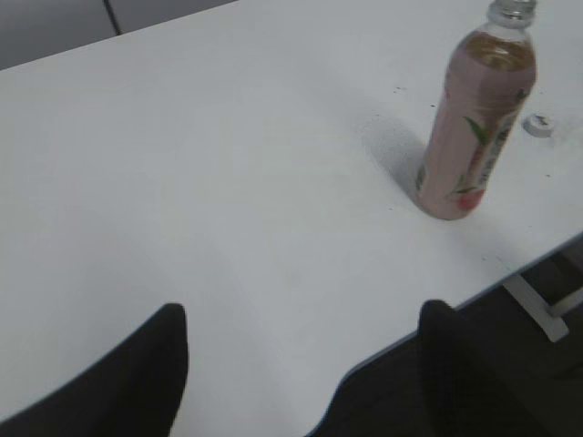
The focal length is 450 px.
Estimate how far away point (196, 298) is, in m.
0.386
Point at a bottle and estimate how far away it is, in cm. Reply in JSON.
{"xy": [490, 77], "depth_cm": 29.1}
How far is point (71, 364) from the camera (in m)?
0.361
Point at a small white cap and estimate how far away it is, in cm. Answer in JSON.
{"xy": [539, 125], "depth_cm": 51.5}
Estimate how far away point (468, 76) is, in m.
0.296
